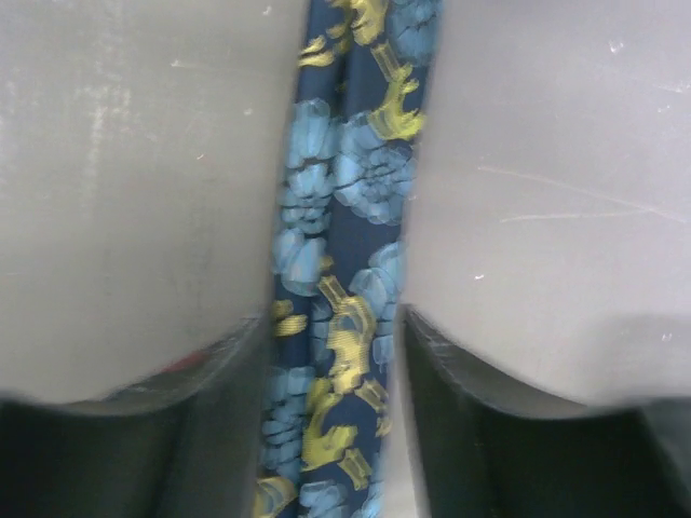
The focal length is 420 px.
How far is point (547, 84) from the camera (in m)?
0.20
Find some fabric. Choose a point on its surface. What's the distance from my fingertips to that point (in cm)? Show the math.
Where the fingertips would meet: pixel (334, 320), depth ≈ 14.9 cm
Fabric: pixel (368, 51), depth ≈ 13.7 cm
Forward = object depth - fingertip depth = 13.7 - 14.9 = -1.2 cm
Right of the fingertips ≈ 1.1 cm
Down from the fingertips ≈ -8.9 cm
Distance = sqrt(forward^2 + right^2 + down^2) = sqrt((-1.2)^2 + 1.1^2 + (-8.9)^2) = 9.0 cm
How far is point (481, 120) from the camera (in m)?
0.18
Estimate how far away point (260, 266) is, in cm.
15.0
